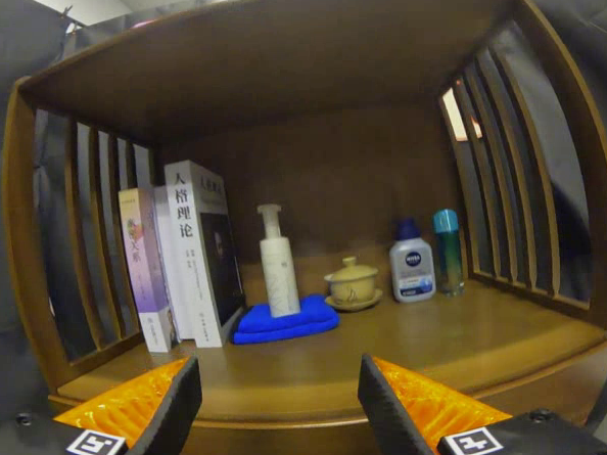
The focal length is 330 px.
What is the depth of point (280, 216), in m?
0.571
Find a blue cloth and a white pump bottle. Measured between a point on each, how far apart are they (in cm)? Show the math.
Blue cloth: pixel (261, 329), depth ≈ 39.9 cm
White pump bottle: pixel (274, 247), depth ≈ 46.6 cm
Gap in the image plane ≈ 11.4 cm
Depth gap = 46.6 - 39.9 = 6.7 cm
Total distance = sqrt(gap in the image plane^2 + depth gap^2) = sqrt(11.4^2 + 6.7^2) = 13.2 cm
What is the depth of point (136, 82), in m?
0.320
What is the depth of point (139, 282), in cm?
38.9
